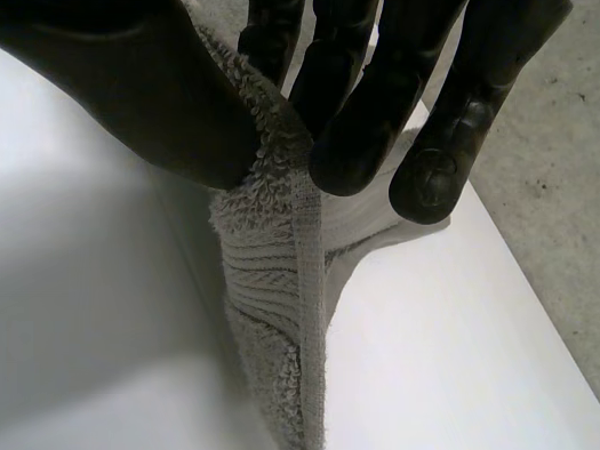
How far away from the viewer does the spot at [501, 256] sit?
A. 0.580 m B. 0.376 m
A
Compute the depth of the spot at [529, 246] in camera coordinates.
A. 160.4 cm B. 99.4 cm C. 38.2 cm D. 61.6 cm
D
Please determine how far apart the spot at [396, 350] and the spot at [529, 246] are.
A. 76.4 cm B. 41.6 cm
B
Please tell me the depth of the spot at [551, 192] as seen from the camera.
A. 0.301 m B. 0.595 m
B
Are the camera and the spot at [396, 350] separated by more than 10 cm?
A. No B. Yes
B
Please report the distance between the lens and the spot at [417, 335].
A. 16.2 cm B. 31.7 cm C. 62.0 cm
B
